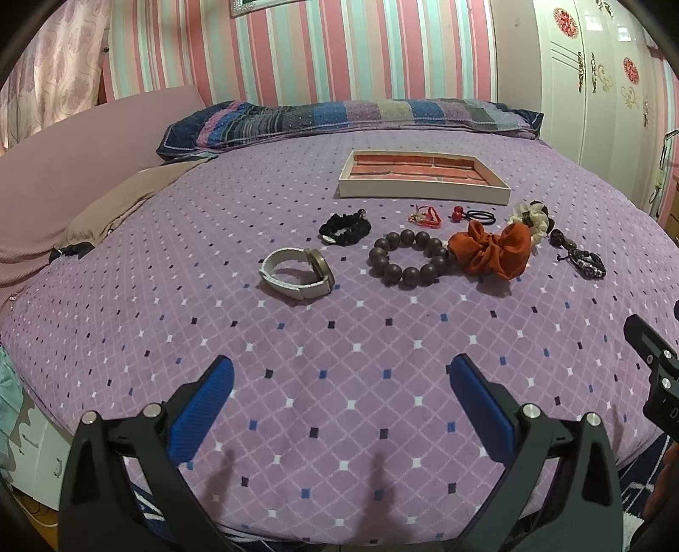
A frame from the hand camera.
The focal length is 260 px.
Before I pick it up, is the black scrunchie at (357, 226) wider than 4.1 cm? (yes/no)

Yes

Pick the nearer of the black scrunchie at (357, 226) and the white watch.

The closer one is the white watch.

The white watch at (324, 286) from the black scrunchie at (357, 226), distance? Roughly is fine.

They're about 12 cm apart.

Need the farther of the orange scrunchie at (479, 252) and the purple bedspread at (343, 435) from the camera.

The orange scrunchie is farther.

